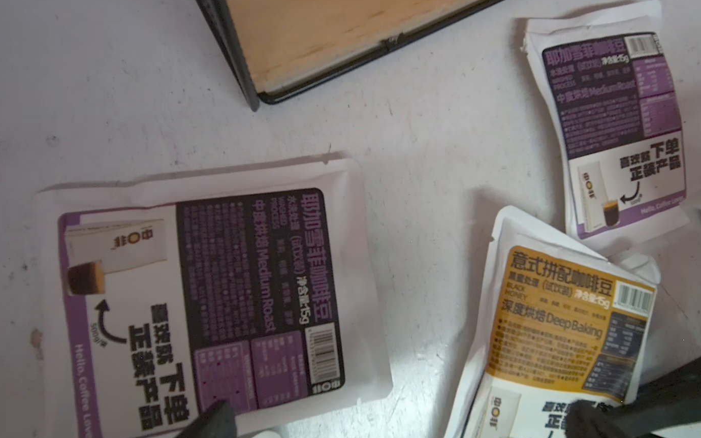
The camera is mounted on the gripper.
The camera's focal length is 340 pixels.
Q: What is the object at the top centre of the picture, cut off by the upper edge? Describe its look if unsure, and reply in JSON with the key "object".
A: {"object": "light wooden panel with a black frame"}
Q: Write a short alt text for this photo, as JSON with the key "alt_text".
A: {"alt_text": "Three printed coffee packets lying on a pale, scuffed surface near a black-framed wooden object"}
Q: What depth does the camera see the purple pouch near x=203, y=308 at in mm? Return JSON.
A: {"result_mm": 140}
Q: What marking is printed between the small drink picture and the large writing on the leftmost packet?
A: A curved black arrow
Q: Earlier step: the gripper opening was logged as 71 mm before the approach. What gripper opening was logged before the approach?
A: 71 mm
